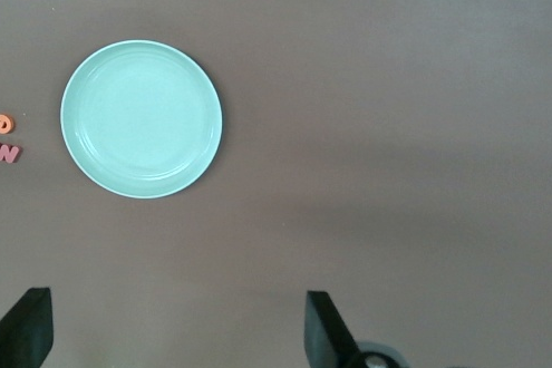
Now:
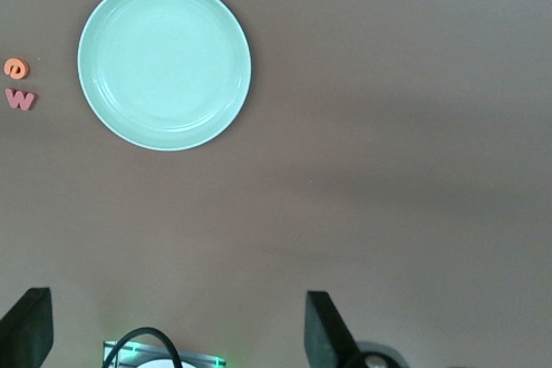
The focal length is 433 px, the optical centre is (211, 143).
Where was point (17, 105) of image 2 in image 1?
[2, 158]
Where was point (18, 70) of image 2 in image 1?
[4, 125]
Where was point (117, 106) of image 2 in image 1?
[98, 157]
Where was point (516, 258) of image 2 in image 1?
[485, 293]
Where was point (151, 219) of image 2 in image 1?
[131, 266]
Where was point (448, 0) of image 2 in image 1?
[397, 55]
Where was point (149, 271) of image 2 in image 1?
[131, 319]
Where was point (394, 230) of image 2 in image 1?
[366, 269]
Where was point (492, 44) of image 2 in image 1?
[440, 92]
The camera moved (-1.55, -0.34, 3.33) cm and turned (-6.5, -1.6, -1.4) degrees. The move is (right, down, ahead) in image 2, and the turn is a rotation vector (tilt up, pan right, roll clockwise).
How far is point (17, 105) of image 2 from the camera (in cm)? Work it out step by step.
Same point in image 1: (2, 158)
Lens distortion: small
Corrected for the turn = (2, 158) rotated by (6.5, 1.6, 1.4) degrees = (16, 104)
Shift in x = 16 - 17 = -1 px, too small to triangulate
Estimated depth ≈ 54.1 cm
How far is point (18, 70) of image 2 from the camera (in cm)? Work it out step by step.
Same point in image 1: (4, 125)
Lens distortion: small
Corrected for the turn = (4, 125) rotated by (6.5, 1.6, 1.4) degrees = (17, 71)
Shift in x = 17 - 18 = -1 px, too small to triangulate
Estimated depth ≈ 52.8 cm
